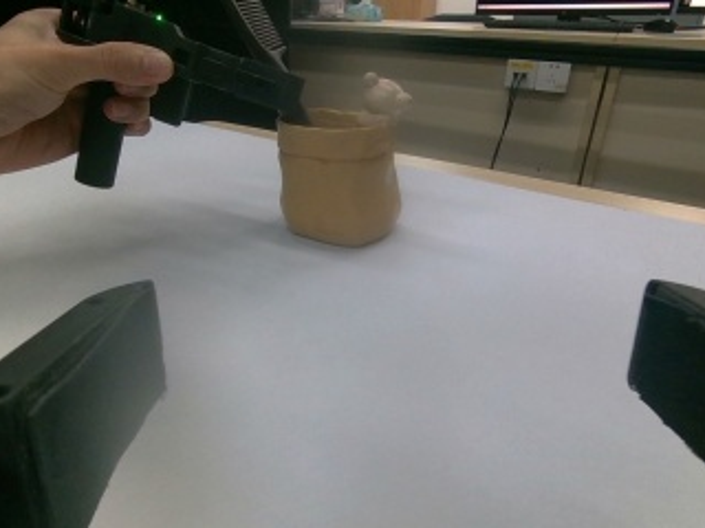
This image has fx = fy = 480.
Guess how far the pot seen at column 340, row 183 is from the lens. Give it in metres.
It's 0.30 metres away.
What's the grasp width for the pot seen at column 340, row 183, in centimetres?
My estimate is 7 centimetres.
